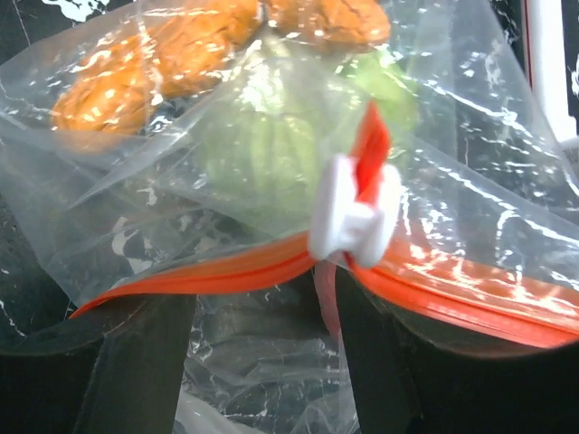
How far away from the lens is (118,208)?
0.172m

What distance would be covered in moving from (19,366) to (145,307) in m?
0.050

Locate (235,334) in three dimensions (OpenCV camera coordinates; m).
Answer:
(-0.028, 0.061, 0.201)

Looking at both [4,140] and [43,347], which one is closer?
[43,347]

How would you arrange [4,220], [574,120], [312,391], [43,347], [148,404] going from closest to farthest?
[43,347]
[148,404]
[4,220]
[312,391]
[574,120]

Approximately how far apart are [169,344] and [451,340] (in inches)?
2.91

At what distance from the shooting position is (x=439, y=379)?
0.059m

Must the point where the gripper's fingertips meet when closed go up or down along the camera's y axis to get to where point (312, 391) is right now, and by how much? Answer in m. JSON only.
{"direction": "down", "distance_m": 0.079}

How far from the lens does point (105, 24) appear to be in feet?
0.581

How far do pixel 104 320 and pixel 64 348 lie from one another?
0.023 m

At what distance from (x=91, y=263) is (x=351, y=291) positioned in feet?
0.389

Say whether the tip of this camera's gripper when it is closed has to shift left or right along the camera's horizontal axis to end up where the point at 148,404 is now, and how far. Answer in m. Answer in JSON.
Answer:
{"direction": "left", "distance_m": 0.024}

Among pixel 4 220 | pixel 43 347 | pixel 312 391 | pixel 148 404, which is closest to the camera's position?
pixel 43 347

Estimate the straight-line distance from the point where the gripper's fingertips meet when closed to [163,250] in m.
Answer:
0.057

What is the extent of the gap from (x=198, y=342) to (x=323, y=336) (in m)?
0.071

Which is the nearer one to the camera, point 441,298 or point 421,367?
point 421,367

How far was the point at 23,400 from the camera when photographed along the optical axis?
49mm

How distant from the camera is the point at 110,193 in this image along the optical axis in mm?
170

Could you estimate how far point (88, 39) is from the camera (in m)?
0.173

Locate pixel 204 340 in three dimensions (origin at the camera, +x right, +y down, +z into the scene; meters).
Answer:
(-0.043, 0.062, 0.194)

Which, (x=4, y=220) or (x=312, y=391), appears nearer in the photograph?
(x=4, y=220)

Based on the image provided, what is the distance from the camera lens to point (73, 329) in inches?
3.09

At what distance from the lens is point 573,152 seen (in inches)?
10.77

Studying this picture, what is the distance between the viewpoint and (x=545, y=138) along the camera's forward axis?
0.287m

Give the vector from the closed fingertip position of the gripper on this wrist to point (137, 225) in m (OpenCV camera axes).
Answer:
(-0.059, -0.015, 0.026)

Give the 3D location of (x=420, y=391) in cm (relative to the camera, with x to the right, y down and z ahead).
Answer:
(2.2, 3.0, 6.7)
